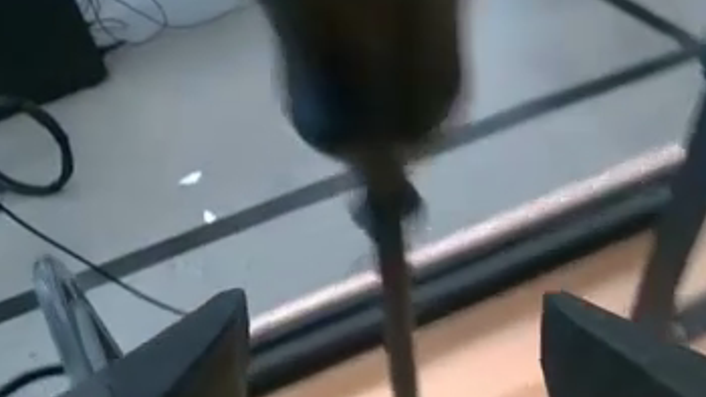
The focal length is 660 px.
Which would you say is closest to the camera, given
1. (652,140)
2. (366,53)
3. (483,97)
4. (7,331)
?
(366,53)

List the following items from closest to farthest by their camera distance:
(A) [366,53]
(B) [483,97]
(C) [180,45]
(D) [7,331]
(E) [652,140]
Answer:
(A) [366,53], (D) [7,331], (E) [652,140], (B) [483,97], (C) [180,45]

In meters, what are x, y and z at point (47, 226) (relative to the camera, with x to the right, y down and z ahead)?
(-0.768, 0.071, 1.619)

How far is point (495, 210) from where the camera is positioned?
1.48 metres

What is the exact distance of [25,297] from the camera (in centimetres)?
147.5

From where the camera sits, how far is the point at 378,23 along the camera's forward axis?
0.07 meters

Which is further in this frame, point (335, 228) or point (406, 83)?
point (335, 228)

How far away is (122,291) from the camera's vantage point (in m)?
1.43

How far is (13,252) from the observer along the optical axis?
5.198 ft

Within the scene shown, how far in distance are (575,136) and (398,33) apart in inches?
65.35

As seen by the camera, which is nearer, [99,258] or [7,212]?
[99,258]

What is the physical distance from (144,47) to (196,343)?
7.573ft

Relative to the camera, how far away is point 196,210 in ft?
5.22

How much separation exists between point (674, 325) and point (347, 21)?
0.776 feet

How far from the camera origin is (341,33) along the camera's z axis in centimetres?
7.5

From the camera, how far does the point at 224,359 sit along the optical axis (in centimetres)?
8.8

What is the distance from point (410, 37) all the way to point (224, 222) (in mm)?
1510

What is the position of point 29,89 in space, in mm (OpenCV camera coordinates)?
(-1001, -337, 1996)

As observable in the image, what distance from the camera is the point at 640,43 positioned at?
1898 millimetres

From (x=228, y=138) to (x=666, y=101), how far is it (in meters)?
1.15

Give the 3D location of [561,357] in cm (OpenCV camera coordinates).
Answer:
(3.1, 2.4, 9.7)

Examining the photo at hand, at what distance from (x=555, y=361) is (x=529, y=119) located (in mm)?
1679

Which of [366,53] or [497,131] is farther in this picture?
[497,131]
